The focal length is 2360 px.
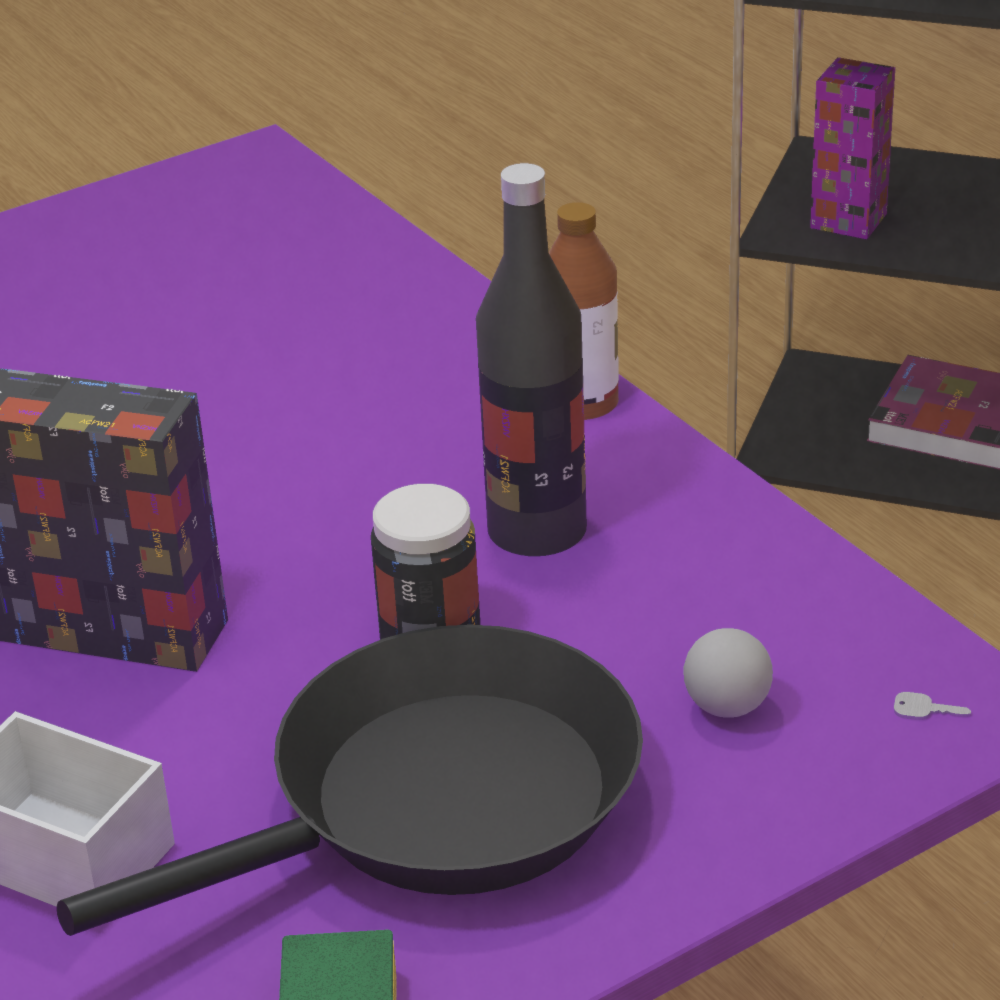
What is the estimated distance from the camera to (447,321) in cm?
205.1

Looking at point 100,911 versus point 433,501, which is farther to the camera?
point 433,501

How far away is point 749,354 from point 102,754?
1790mm

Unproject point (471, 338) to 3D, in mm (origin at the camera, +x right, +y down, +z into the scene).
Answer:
(-24, -139, 2026)

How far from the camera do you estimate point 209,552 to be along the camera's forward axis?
1.666m

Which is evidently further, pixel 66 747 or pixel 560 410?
pixel 560 410

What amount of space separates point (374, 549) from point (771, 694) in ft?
0.957

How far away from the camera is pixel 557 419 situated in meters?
1.702

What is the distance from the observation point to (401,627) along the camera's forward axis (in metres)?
1.646

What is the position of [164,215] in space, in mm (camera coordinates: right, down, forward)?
(-317, -269, 2230)

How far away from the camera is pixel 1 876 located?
1.501 meters

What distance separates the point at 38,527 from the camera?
1635mm

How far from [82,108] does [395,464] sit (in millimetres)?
2164

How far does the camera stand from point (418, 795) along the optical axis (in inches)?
61.15

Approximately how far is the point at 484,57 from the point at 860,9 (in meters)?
1.507

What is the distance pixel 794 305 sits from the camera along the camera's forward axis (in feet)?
10.698

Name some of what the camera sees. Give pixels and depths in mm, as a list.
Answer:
- bottle (531, 384): 1679 mm
- key (923, 707): 1605 mm

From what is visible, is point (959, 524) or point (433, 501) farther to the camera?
point (959, 524)
